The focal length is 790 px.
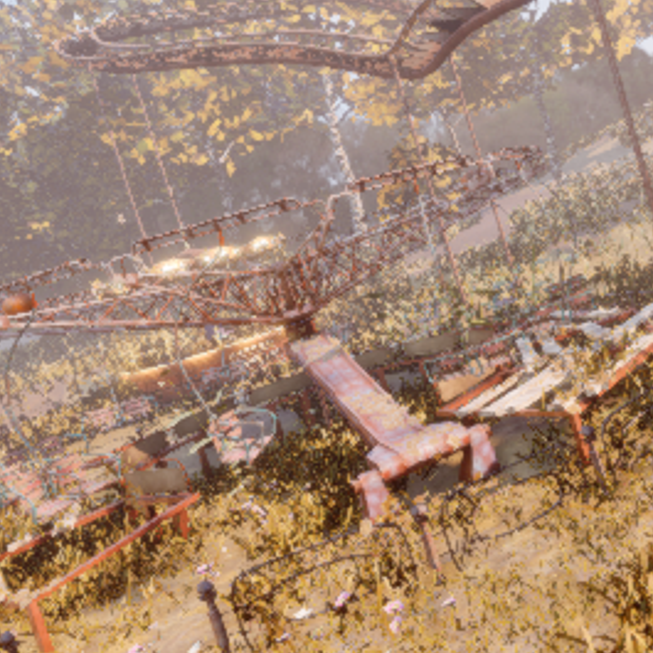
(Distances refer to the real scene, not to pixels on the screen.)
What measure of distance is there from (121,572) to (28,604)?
218cm

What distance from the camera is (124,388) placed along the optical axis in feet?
115

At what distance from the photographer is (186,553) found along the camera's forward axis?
37.8 ft

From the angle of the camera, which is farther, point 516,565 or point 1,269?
point 1,269

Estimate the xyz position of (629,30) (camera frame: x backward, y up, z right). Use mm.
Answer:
(-55672, 22736, 23201)

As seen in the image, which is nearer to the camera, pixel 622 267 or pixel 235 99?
pixel 622 267

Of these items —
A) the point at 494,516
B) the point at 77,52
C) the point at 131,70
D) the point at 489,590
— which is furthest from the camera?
the point at 77,52

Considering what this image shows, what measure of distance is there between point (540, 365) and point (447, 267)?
2923 centimetres

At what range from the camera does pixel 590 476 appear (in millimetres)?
8546

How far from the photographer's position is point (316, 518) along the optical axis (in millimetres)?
10245

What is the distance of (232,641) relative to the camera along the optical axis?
8081 millimetres

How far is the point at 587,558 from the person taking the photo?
672cm

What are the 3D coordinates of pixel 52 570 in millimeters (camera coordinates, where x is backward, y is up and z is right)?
(-11675, -3157, -3439)

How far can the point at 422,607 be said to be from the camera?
23.8 ft

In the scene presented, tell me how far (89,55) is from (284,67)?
21.0m

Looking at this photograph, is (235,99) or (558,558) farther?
(235,99)

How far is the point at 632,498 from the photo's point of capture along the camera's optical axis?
25.1 feet

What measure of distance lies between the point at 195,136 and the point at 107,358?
3439 centimetres

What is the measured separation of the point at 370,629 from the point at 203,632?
88.1 inches

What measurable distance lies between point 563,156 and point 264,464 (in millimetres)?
62063

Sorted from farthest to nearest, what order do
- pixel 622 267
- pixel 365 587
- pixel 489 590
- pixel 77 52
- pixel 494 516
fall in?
pixel 77 52 > pixel 622 267 > pixel 494 516 > pixel 365 587 > pixel 489 590

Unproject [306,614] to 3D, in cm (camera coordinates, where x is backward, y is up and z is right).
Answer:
(-733, -250, -10)

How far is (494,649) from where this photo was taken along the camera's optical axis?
608 cm
